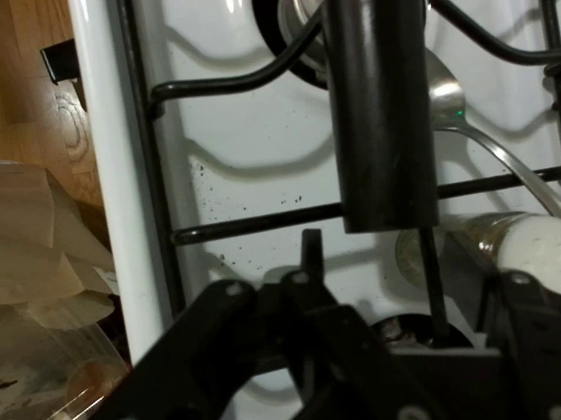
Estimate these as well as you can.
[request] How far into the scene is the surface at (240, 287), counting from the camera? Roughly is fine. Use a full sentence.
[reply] The surface at (240, 287) appears at a camera distance of 118 millimeters.
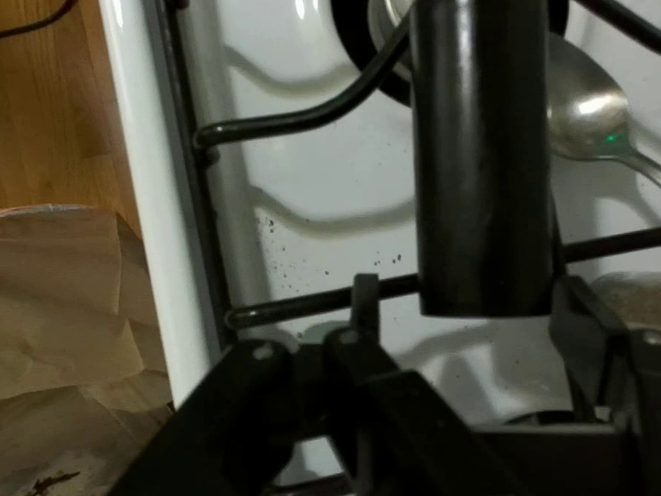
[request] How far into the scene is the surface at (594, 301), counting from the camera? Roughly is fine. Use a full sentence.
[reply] The surface at (594, 301) appears at a camera distance of 139 millimeters.
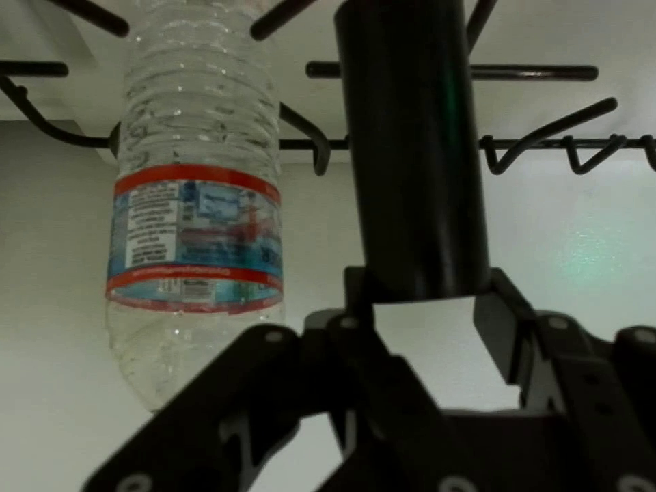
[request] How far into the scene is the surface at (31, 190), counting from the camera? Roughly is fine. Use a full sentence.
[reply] The surface at (31, 190) appears at a camera distance of 359 millimeters.
